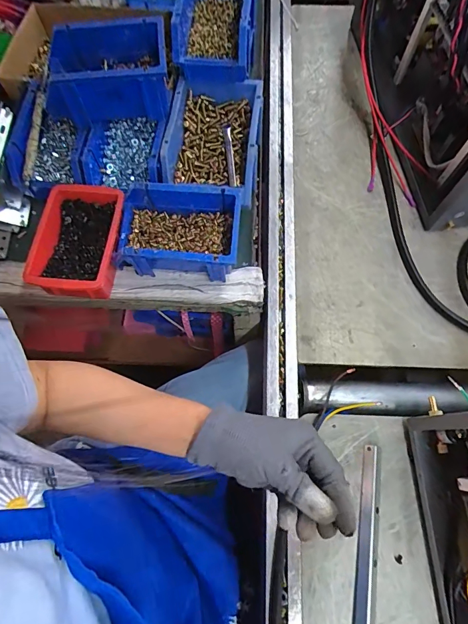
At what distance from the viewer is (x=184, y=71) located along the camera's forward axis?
0.521m

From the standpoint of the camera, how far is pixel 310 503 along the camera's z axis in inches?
11.83

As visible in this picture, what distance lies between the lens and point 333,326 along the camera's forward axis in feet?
1.679

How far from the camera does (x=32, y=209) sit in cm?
54.4

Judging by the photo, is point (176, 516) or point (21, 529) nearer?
point (21, 529)

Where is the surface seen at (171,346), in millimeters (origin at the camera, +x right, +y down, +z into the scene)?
(-139, 77, 828)

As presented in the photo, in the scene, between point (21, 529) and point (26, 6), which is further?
point (26, 6)

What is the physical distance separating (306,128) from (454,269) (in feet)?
1.061

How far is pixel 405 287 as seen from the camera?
0.531m

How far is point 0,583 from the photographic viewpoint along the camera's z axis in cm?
19.2

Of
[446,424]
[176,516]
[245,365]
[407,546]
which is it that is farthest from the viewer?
[245,365]

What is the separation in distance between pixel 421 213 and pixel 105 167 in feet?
1.526

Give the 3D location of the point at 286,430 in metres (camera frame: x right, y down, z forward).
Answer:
(0.047, 0.106, 0.334)

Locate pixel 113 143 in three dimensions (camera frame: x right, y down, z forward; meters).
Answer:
(-0.173, -0.241, 0.535)

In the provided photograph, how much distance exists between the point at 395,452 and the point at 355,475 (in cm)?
5.7

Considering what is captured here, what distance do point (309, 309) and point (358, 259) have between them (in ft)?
0.355

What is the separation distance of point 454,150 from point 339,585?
57.7 cm

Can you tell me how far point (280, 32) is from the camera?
693mm

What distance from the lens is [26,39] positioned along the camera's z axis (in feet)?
2.115

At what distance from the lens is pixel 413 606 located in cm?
40.5

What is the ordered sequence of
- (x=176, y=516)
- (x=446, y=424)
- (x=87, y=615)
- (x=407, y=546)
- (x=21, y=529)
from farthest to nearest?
(x=176, y=516)
(x=407, y=546)
(x=446, y=424)
(x=87, y=615)
(x=21, y=529)

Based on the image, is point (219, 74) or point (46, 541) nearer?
point (46, 541)

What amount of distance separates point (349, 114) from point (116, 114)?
0.375 meters
